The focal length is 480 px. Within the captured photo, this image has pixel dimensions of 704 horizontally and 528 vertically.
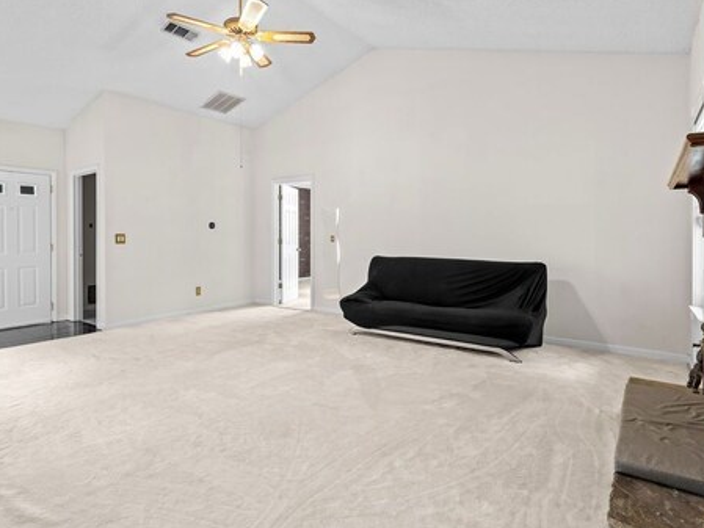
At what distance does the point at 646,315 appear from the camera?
4601 mm

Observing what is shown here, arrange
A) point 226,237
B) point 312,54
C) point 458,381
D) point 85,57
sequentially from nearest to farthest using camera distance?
point 458,381
point 85,57
point 312,54
point 226,237

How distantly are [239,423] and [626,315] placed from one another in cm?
374

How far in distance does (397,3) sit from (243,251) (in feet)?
14.0

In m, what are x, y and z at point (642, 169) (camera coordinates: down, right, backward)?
(-0.87, 2.64, -4.53)

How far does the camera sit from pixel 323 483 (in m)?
2.22

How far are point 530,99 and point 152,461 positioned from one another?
15.4ft

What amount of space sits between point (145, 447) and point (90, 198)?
5.48 metres

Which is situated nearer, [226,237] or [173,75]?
[173,75]

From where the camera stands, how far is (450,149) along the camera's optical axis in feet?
17.9

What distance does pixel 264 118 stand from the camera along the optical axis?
6927 millimetres

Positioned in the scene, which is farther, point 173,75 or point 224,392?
point 173,75

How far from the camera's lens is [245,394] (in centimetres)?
334

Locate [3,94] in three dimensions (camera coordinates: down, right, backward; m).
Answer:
(-1.81, -3.73, -4.83)

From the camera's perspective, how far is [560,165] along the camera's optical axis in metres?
4.89

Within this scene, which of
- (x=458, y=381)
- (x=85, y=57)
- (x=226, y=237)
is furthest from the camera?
(x=226, y=237)

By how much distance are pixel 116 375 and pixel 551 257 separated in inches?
164

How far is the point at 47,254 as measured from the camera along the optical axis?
587 centimetres

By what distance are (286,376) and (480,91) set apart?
3664mm

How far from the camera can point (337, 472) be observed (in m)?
2.32

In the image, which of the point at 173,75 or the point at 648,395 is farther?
the point at 173,75

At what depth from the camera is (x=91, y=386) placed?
11.3ft

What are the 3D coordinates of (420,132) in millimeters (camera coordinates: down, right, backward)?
(-1555, 799, -5638)
